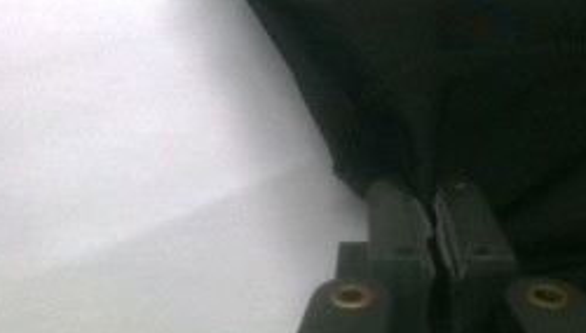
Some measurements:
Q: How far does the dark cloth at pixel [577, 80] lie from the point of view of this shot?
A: 13.5 centimetres.
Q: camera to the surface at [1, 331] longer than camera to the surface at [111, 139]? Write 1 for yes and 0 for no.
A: 0
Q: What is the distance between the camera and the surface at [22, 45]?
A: 14.3 centimetres.
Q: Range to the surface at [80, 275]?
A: 11.6 centimetres.
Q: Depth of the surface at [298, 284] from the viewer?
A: 11.9 centimetres.
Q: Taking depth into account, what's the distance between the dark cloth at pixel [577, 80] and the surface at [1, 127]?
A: 14.9 centimetres.
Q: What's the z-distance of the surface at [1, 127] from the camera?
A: 13.1 centimetres.
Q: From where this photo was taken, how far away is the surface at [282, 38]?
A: 12.8 centimetres.
